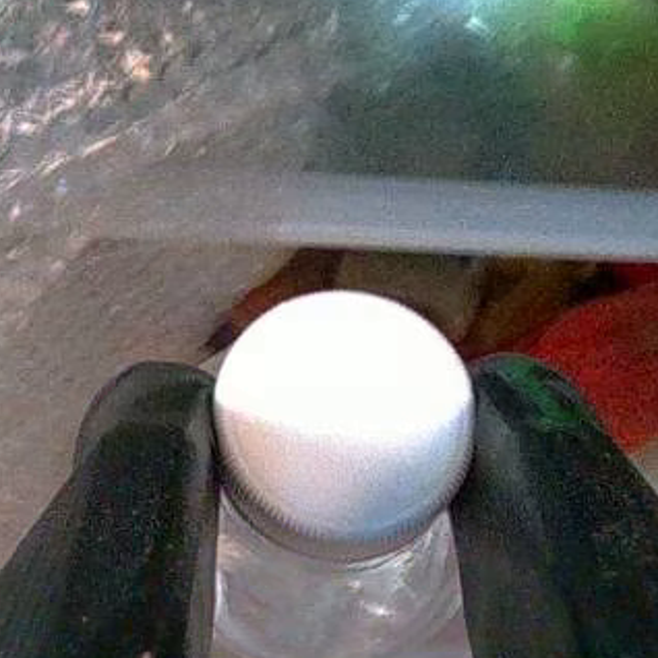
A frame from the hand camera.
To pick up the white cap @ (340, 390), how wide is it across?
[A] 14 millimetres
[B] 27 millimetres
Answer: B
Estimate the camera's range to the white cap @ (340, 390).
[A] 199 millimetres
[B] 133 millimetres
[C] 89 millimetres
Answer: C
